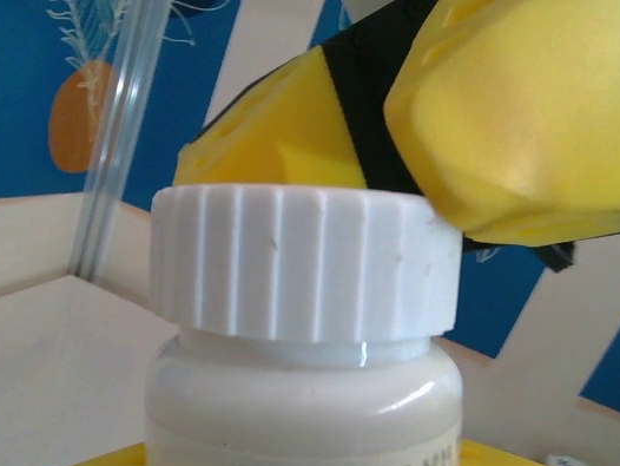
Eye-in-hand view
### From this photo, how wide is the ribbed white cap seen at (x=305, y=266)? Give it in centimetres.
1.7cm

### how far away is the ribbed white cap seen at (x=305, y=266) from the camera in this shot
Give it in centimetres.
4.9cm

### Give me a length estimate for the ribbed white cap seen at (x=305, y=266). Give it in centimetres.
3.9cm

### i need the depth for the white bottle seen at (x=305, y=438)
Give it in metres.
0.048m

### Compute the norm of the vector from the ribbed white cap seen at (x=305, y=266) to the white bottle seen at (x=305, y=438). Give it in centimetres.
1.8cm

